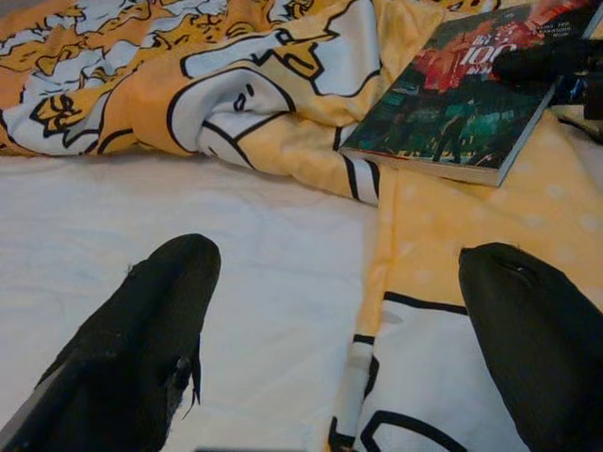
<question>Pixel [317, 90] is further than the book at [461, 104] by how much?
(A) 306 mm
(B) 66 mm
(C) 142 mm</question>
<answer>(B) 66 mm</answer>
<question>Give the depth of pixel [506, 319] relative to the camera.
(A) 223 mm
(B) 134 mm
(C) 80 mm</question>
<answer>(C) 80 mm</answer>
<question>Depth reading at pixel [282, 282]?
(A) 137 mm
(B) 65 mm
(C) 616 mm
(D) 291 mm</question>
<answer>(D) 291 mm</answer>
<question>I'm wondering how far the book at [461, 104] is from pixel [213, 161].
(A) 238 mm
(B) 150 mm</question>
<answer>(A) 238 mm</answer>
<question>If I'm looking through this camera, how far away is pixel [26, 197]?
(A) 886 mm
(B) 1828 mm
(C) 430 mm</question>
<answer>(C) 430 mm</answer>
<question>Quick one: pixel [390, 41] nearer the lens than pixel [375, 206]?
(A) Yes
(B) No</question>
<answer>(B) No</answer>
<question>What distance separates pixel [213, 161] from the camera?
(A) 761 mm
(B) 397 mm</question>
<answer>(B) 397 mm</answer>
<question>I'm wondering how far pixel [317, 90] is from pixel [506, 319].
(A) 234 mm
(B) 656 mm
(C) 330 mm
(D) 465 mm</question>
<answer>(C) 330 mm</answer>
